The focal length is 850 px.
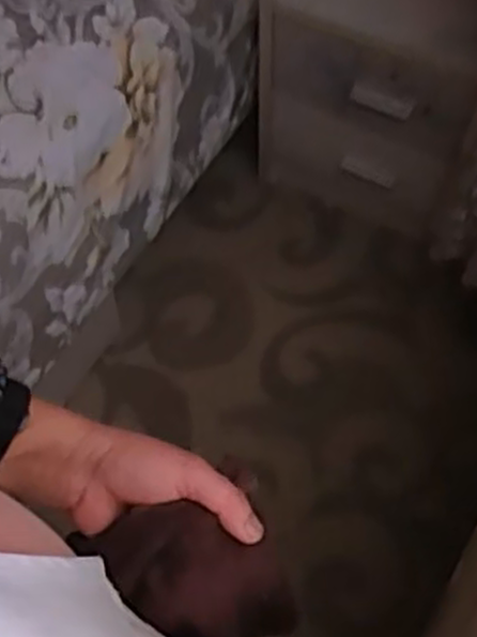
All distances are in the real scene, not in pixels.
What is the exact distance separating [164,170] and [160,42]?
19.6cm

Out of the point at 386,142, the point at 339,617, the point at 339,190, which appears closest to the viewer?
the point at 339,617

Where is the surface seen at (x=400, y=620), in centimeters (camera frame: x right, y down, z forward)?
(25.2, 46.9, 129.6)

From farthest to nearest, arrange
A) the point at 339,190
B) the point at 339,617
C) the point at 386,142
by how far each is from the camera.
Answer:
the point at 339,190
the point at 386,142
the point at 339,617

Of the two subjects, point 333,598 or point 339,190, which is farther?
point 339,190

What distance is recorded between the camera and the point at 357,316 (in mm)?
1544

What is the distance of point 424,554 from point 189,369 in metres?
0.541

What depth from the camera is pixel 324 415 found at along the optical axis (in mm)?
1468

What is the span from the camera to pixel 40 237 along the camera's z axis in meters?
1.217

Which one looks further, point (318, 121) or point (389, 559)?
point (318, 121)

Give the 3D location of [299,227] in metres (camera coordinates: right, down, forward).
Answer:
(0.121, -0.177, 1.699)

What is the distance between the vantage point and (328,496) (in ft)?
4.564

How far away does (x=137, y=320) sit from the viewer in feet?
5.368

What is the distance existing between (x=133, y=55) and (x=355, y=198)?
1.609ft

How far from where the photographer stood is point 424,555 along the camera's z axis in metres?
1.325

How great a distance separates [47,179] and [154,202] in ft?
0.825

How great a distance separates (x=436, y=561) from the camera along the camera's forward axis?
131.3 centimetres

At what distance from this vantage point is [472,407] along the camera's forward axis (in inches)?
55.05

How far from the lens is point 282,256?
169.2cm

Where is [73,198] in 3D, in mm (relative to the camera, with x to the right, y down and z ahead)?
(-246, -177, 1272)

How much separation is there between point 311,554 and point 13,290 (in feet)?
2.059

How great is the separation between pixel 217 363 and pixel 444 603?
58.3 centimetres

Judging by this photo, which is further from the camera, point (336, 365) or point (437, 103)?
point (336, 365)
